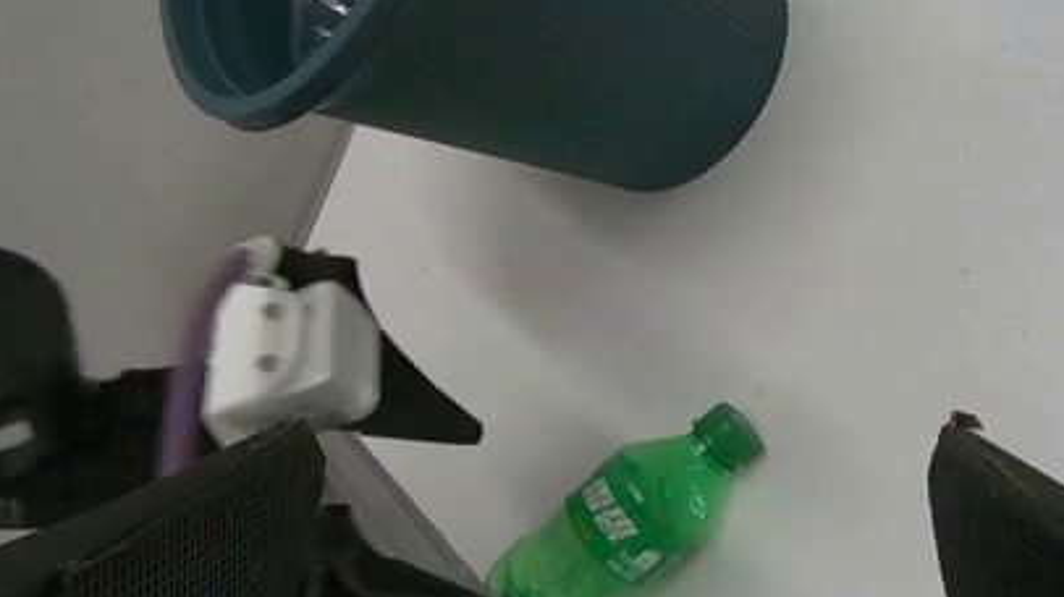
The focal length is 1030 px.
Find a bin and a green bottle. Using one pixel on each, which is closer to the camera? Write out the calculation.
Bin: at (570, 14), depth ~ 43.1 cm
Green bottle: at (646, 511), depth ~ 50.5 cm
Comparison: 43.1 < 50.5
Closer: bin
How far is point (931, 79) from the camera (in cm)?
49.6
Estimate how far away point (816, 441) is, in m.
0.504
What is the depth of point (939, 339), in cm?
47.2
